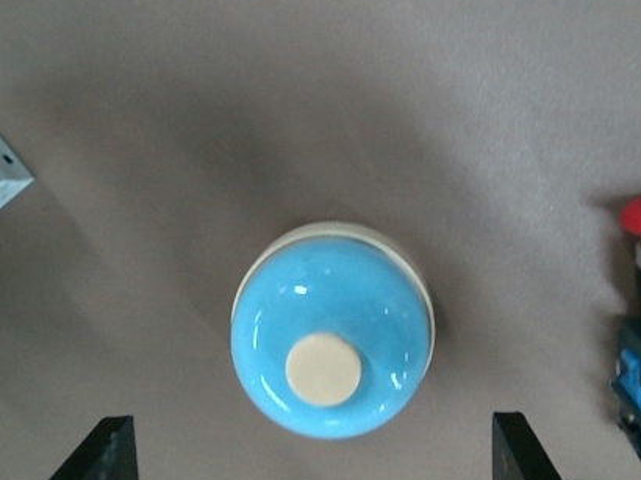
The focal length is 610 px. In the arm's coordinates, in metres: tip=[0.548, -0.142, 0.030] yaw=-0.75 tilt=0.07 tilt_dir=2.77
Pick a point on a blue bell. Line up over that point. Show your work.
Blue bell: at (333, 327)
Spot straight below the gripper: (314, 421)
Offset right in the image: about 0.006 m
Offset up in the image: about 0.027 m
Image right, in the arm's axes = (cos(yaw), sin(yaw)) = (cos(-0.75), sin(-0.75)) = (0.732, -0.682)
Image up, in the arm's axes = (-sin(yaw), cos(yaw)) = (0.682, 0.732)
Move = offset right * image right + offset up * image up = 0.006 * (0.732, -0.682) + 0.027 * (0.682, 0.732) = (0.023, 0.016) m
New position = tip + move = (0.548, -0.142) + (0.023, 0.016) = (0.571, -0.126) m
Length of the move = sqrt(0.023^2 + 0.016^2) = 0.028 m
Lined up already (within 0.02 m)? 0.028 >= 0.02, so no
